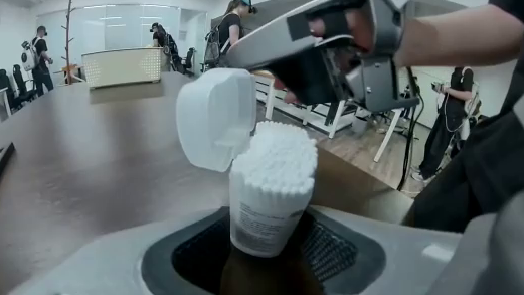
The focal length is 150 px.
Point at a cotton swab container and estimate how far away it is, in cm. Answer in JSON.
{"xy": [269, 197], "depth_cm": 7.1}
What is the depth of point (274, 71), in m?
0.138
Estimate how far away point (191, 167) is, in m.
0.159
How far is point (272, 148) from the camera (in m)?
0.093
